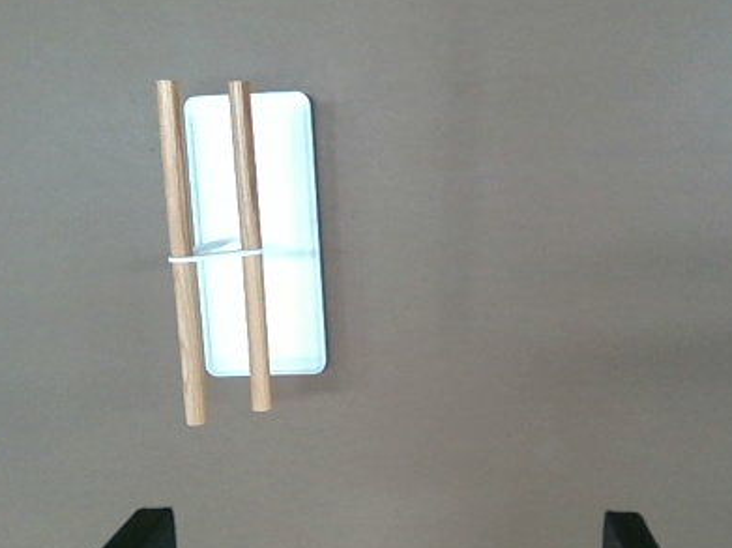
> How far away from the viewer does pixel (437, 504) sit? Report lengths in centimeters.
around 65.1 cm
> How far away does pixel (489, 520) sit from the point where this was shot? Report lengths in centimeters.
around 64.7 cm
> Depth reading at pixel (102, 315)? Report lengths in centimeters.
around 66.8 cm
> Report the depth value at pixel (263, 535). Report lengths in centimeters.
around 67.6 cm
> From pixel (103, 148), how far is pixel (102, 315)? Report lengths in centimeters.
around 14.6 cm
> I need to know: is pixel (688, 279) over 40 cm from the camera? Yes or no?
yes
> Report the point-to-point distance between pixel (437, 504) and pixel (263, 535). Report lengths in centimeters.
around 16.4 cm
